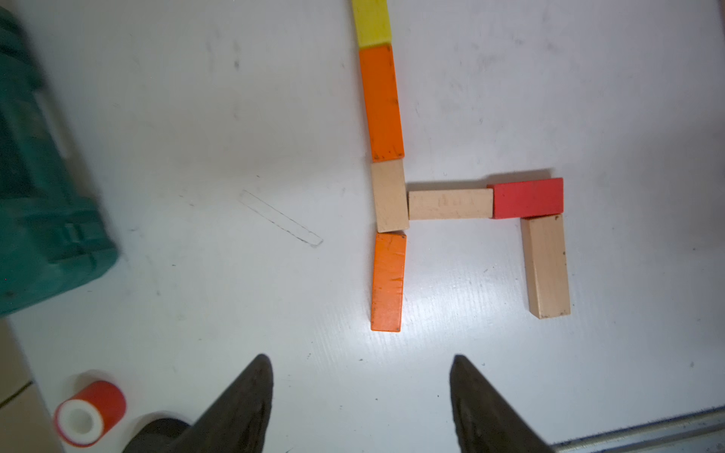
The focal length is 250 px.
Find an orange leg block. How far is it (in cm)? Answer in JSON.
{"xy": [388, 282], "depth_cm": 23.5}
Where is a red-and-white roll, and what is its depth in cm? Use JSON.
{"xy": [90, 412], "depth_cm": 24.6}
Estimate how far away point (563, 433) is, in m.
0.26
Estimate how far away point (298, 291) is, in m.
0.25
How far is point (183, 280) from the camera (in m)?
0.25
